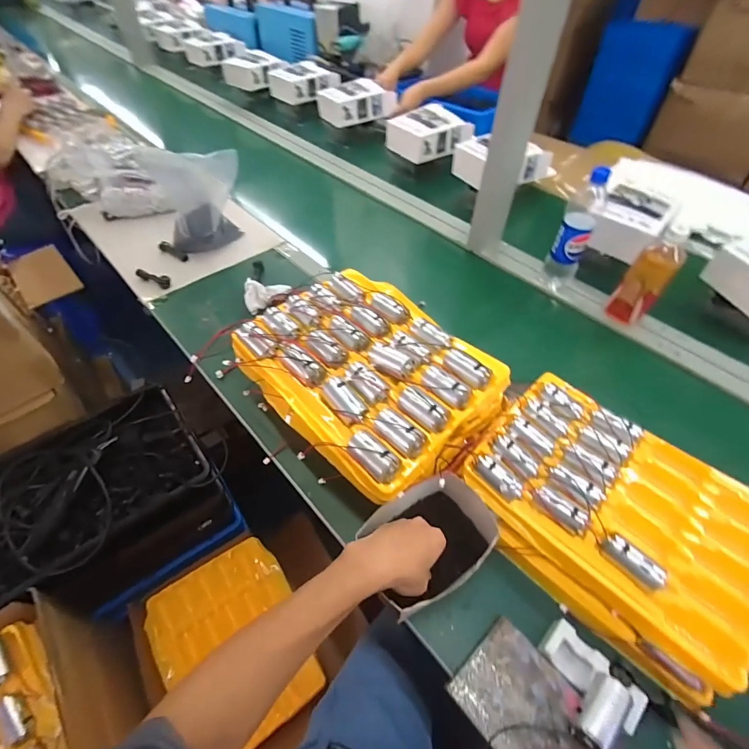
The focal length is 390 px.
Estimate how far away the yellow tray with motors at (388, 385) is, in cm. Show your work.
Opposite edges: (287, 297), (458, 458)
Real size ≈ 33.8 cm
Size in the image = √((458 - 287)² + (458 - 297)²) = 235 px
Distance from the camera = focal length · real size / size in the image = 390 · 33.8 / 235 = 56.1 cm
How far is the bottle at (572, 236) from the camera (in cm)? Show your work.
Opposite edges: (601, 165), (551, 290)
Real size ≈ 26.1 cm
Size in the image = √((601 - 551)² + (290 - 165)²) = 135 px
Distance from the camera = focal length · real size / size in the image = 390 · 26.1 / 135 = 75.4 cm
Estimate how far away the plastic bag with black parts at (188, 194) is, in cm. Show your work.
Opposite edges: (188, 153), (188, 254)
Real size ≈ 22.2 cm
Size in the image = 254 - 153 = 101 px
Distance from the camera = focal length · real size / size in the image = 390 · 22.2 / 101 = 85.7 cm
